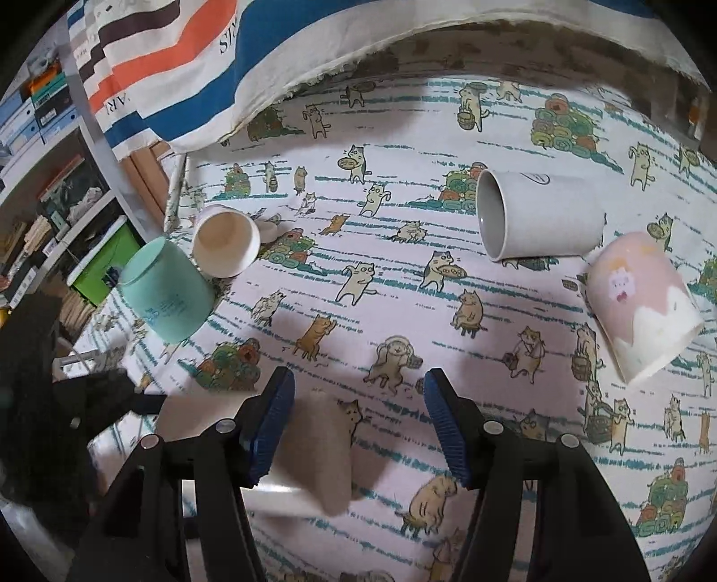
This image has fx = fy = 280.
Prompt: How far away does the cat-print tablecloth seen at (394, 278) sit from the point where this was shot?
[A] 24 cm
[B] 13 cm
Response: A

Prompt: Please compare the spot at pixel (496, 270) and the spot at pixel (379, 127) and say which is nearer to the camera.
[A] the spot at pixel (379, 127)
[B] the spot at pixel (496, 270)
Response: B

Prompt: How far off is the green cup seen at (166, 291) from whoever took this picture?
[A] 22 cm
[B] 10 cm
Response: A

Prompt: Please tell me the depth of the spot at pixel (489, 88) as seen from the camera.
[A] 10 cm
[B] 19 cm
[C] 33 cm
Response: B

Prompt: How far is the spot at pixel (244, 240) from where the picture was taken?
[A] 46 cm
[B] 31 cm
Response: B

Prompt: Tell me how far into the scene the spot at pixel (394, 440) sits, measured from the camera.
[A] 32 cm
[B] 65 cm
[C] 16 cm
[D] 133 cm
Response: C

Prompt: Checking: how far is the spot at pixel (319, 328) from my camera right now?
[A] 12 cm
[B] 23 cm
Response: B

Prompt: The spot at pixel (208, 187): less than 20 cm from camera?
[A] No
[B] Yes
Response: A

